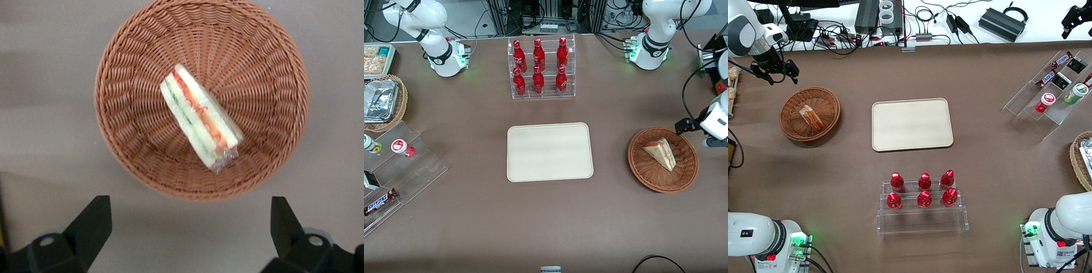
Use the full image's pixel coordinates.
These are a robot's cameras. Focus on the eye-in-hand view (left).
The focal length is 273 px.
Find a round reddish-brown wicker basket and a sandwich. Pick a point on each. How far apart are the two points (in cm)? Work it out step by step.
Round reddish-brown wicker basket: at (127, 47), depth ≈ 36.8 cm
Sandwich: at (200, 116), depth ≈ 33.6 cm
Difference across the image ≈ 13.7 cm
Depth difference = 36.8 - 33.6 = 3.2 cm
Distance = √(difference across the image² + depth difference²) = √(13.7² + 3.2²) = 14.1 cm
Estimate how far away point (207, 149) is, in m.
0.316
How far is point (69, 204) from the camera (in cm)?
46.7
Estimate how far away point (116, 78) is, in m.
0.382
